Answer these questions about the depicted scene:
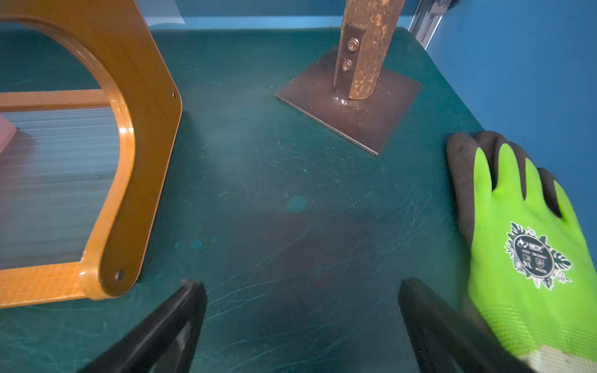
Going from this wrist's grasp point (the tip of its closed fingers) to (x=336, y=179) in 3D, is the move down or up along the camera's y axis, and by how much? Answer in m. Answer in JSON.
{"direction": "up", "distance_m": 0.052}

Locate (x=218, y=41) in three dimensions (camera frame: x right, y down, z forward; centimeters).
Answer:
(-12.8, -21.2, 33.9)

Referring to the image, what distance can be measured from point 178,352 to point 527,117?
362 millimetres

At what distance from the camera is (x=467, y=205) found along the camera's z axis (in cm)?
18.6

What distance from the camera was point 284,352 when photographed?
137 millimetres

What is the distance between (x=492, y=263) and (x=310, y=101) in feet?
0.755

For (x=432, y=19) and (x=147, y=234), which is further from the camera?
(x=432, y=19)

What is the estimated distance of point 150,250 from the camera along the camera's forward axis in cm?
16.2

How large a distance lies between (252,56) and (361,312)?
0.338 m

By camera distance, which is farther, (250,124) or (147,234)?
(250,124)

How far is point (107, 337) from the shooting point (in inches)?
5.34

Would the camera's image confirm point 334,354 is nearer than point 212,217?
Yes

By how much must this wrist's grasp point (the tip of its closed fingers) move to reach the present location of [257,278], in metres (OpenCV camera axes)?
(-0.030, 0.018, 0.064)

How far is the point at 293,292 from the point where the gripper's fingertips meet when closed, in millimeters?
66

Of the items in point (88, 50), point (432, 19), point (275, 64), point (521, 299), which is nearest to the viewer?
point (88, 50)

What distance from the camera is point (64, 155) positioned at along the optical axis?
195mm

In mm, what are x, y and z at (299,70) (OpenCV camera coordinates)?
(3, -152, 308)

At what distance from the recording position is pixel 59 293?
12.8 cm

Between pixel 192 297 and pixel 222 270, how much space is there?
73 millimetres

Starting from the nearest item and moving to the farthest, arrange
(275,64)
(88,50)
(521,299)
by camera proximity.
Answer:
1. (88,50)
2. (521,299)
3. (275,64)

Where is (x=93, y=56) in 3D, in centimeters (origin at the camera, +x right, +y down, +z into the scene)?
(-12.3, -7.0, 12.6)

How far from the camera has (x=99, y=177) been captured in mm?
185

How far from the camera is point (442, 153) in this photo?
239mm

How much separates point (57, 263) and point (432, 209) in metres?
0.307

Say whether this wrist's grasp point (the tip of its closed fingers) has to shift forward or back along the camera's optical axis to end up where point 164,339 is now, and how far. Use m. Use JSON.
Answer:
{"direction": "back", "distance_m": 0.023}

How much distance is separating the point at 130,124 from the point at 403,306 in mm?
204

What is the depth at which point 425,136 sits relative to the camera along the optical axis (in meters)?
0.251
